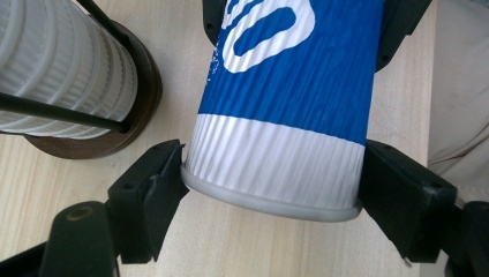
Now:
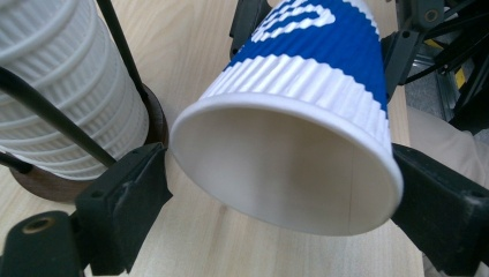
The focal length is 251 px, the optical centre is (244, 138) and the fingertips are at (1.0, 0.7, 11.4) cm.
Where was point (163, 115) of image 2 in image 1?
[150, 60]
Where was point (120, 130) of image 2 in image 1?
[118, 99]
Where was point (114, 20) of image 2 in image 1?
out of view
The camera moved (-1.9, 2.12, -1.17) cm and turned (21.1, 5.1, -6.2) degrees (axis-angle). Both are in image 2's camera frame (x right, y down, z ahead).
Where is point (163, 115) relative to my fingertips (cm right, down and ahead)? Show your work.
Match in image 1: (150, 60)
Lens distortion: small
Without the rotation = (150, 60) rotated by (-21.1, -5.1, 6.2) degrees = (133, 143)
Shift in x = 133 - 163 = -30 px
Pixels from centre = 133 - 244 = -111 px
Depth = (focal length · move right - pixels from centre · move ahead) / shift = (251 · (-1.9) - (-111) · (-1.17)) / (-30) = (-476.9 - 129.87) / (-30) = -606.77 / (-30) = 20.2 cm
Right of the camera = (x - centre x) · depth / focal length = (163 - 244) · 20.2 / 251 = -6.5 cm
Down from the camera = (y - centre y) · depth / focal length = (115 - 138) · 20.2 / 251 = -1.9 cm
Offset = (right, down, depth) - fingertips = (-6.5, -1.9, 20.2) - (1.0, 0.7, 11.4) = (-7.5, -2.6, 8.8) cm
Between the fingers? no
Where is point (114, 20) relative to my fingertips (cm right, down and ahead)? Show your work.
Match in image 1: out of view, so can't triangulate
Depth by eye ≈ 13.6 cm
Right of the camera = (x - centre x) · depth / focal length = (114 - 244) · 13.6 / 251 = -7.0 cm
Down from the camera = (y - centre y) · depth / focal length = (20 - 138) · 13.6 / 251 = -6.4 cm
Offset = (right, down, depth) - fingertips = (-7.0, -6.4, 13.6) - (1.0, 0.7, 11.4) = (-8.0, -7.1, 2.2) cm
Between the fingers? no
